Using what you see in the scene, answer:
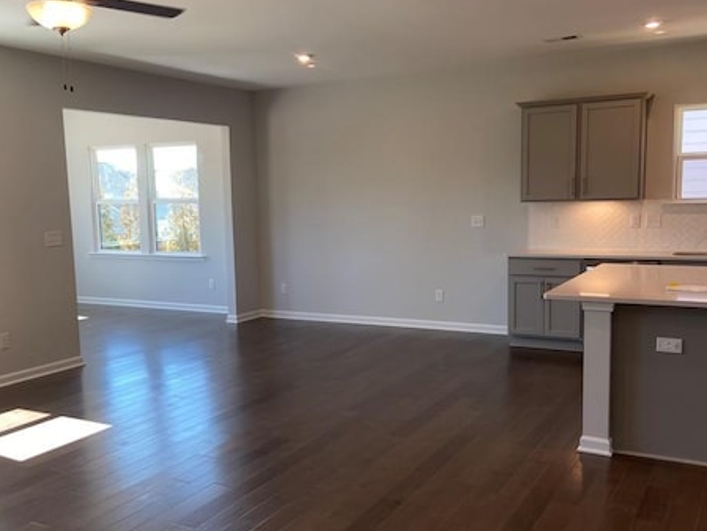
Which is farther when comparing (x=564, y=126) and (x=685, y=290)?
(x=564, y=126)

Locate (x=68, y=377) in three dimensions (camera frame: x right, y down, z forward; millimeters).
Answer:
(-2314, 908, 5551)

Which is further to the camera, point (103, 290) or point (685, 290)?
point (103, 290)

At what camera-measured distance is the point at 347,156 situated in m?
7.63

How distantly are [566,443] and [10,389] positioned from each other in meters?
4.01

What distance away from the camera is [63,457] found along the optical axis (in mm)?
3776

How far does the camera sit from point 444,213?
7.16 meters

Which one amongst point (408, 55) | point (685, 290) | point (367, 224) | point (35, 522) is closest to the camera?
point (35, 522)

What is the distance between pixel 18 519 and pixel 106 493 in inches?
15.7

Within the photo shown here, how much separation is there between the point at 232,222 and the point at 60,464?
178 inches

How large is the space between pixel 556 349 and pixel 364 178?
2724 millimetres

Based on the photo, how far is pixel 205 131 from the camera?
27.4 ft

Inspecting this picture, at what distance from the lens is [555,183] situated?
20.6 feet

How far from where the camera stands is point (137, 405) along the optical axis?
15.6ft

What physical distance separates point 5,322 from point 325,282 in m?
3.53

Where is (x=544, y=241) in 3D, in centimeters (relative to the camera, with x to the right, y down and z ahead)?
(181, -22, 667)

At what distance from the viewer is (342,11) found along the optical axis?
4533 millimetres

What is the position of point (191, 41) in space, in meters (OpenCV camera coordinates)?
(-1.23, -1.69, 5.26)

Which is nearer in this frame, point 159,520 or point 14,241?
point 159,520

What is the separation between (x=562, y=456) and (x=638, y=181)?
10.3 ft

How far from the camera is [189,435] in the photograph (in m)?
4.13

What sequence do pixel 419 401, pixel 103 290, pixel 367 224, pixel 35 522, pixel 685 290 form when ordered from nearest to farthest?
pixel 35 522
pixel 685 290
pixel 419 401
pixel 367 224
pixel 103 290

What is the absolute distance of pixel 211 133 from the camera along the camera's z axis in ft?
27.3
